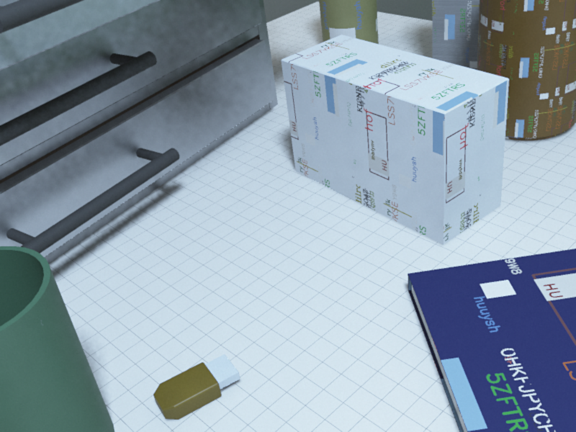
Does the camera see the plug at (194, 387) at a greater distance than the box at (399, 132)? no
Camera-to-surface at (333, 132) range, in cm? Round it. Judging by eye, the surface at (333, 132) is 52 centimetres from the camera.
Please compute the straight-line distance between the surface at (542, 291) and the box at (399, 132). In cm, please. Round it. A string stretched from the surface at (542, 291) to the box at (399, 132) would measure 14 centimetres.
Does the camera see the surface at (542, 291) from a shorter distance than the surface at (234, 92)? yes
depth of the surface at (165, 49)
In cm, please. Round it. In this image, the depth of the surface at (165, 49) is roughly 54 centimetres.
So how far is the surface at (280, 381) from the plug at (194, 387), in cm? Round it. The surface at (280, 381) and the plug at (194, 387) sit about 5 centimetres from each other.
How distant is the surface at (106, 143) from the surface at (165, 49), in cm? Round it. The straight-line distance between the surface at (165, 49) and the surface at (106, 143) is 9 centimetres.
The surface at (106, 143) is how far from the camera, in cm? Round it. The surface at (106, 143) lies at roughly 52 centimetres from the camera.
